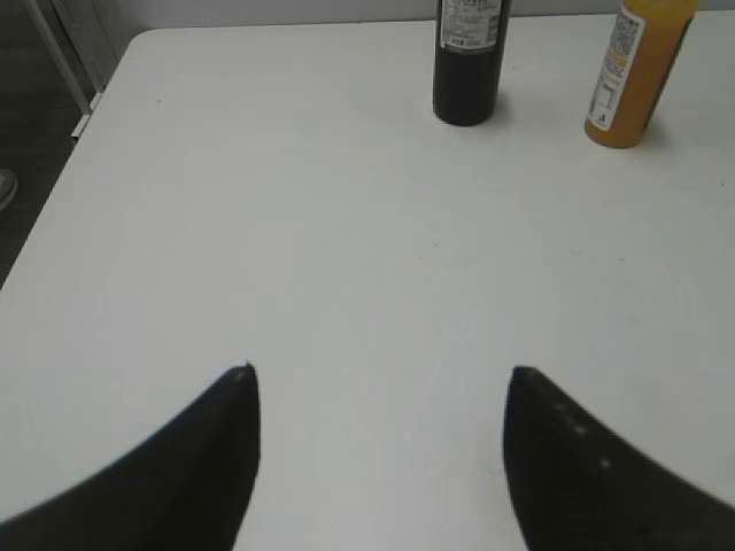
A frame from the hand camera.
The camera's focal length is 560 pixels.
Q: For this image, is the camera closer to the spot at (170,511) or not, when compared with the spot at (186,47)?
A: Yes.
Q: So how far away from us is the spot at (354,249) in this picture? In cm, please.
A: Roughly 40.9 cm.
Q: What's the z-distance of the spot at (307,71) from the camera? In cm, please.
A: Roughly 55.9 cm.
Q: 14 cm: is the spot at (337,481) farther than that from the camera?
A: Yes.
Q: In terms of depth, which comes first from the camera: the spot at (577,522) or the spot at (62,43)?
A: The spot at (577,522).
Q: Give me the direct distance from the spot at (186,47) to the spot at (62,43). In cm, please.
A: Roughly 13.7 cm.
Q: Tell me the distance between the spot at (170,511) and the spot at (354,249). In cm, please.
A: Roughly 33.7 cm.
